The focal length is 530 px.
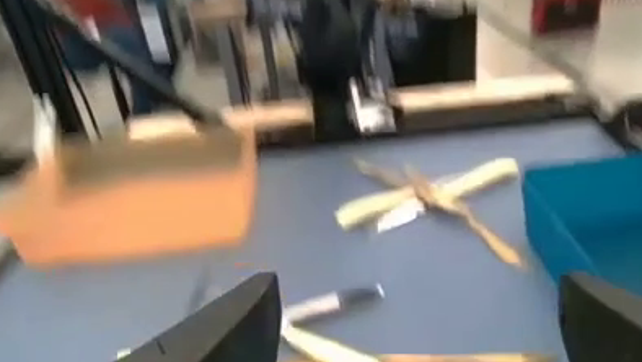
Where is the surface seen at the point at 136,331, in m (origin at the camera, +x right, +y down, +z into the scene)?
(-0.157, 0.129, 0.452)

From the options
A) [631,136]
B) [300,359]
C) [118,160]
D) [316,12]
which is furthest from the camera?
[118,160]

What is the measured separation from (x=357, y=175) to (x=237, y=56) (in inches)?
64.07

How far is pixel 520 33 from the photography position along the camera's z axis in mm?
4266

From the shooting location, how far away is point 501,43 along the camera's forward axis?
4.146 meters

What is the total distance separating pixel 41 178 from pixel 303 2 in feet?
1.218

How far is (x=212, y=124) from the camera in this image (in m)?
0.714

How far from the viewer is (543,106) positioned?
29.44 inches

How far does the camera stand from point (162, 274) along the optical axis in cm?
52.3

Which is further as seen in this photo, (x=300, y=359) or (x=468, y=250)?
(x=468, y=250)

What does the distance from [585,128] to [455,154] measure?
7.55 inches

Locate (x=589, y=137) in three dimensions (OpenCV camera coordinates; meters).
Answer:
(0.352, -0.057, 0.666)

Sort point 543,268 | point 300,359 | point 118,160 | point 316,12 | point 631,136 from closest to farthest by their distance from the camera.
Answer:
1. point 300,359
2. point 543,268
3. point 316,12
4. point 631,136
5. point 118,160

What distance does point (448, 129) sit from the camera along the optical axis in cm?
73.5

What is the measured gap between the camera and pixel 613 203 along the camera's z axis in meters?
0.495

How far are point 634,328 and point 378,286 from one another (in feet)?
1.299

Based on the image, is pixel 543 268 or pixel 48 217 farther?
pixel 48 217

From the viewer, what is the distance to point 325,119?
741mm

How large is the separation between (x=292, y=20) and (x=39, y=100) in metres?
0.385

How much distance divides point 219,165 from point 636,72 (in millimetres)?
3583

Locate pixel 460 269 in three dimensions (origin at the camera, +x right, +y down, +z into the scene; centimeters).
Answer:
(12.8, 8.1, 46.8)

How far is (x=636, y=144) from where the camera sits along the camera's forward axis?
0.611 m

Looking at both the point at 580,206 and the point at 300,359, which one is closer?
the point at 300,359
